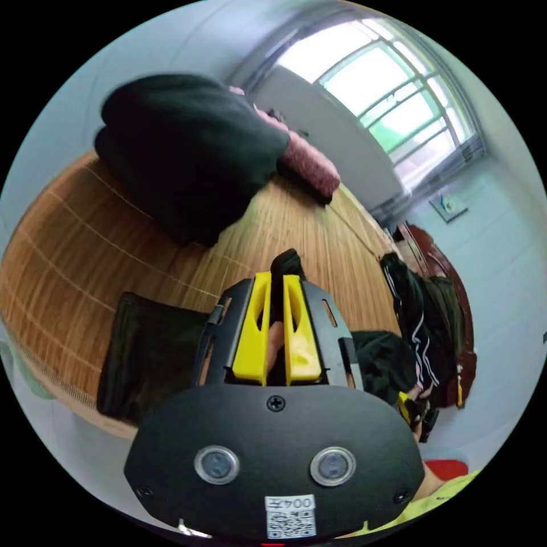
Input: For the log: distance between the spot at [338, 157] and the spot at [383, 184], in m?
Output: 0.863m
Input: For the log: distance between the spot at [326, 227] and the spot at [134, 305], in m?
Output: 0.606m
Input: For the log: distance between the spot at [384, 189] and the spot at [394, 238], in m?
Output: 0.821m
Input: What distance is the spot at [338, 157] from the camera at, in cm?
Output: 177.4cm
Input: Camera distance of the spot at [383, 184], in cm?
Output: 194.6cm
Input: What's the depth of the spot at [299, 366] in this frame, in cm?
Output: 6.4cm
